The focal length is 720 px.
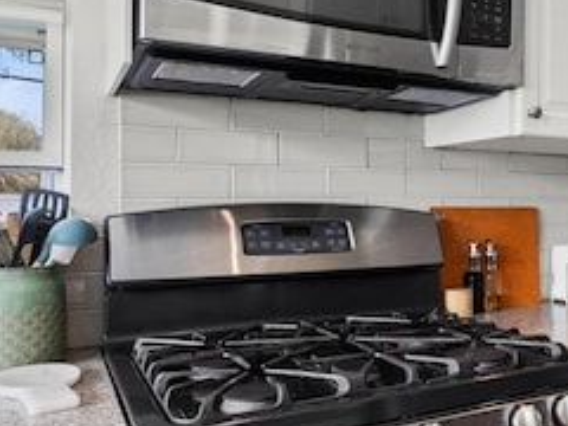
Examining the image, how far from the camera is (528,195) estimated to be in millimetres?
2077

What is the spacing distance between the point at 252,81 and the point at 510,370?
0.84 meters

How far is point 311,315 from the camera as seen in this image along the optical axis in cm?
168

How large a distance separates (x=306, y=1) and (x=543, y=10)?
60cm

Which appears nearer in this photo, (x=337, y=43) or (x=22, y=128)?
(x=337, y=43)

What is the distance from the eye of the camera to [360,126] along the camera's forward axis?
1.87 m

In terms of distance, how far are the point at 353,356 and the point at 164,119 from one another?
0.74 meters

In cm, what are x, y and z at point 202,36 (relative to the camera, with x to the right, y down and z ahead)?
(-13, -32, 137)

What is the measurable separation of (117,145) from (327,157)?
0.48 metres

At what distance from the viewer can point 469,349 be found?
1.29 meters

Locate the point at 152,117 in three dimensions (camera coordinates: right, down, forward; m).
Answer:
(-0.27, -0.21, 1.70)

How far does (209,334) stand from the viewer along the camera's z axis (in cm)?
158

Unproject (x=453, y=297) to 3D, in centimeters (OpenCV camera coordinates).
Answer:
(45, 22, 185)

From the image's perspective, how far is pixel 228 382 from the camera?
1154 mm

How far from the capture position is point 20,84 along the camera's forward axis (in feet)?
5.68

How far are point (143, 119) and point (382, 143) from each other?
59 centimetres

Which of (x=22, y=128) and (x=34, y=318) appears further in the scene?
(x=22, y=128)

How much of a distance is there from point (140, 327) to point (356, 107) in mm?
740

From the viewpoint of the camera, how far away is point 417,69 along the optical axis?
1512 mm

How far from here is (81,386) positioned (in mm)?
1298
